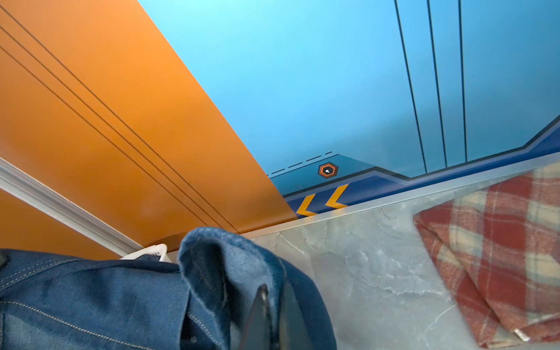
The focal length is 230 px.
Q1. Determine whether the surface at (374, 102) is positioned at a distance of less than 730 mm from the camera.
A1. Yes

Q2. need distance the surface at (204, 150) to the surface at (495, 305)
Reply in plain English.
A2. About 532 mm.

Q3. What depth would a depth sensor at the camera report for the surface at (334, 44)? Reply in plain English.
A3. The depth is 348 mm.

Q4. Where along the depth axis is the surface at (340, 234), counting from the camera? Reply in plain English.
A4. 535 mm, roughly.

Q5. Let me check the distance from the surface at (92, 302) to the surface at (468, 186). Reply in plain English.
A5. Around 604 mm, point to point.

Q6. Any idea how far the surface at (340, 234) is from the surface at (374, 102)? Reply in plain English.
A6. Best guess: 278 mm.

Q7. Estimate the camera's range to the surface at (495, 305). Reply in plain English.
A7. 314 mm from the camera.

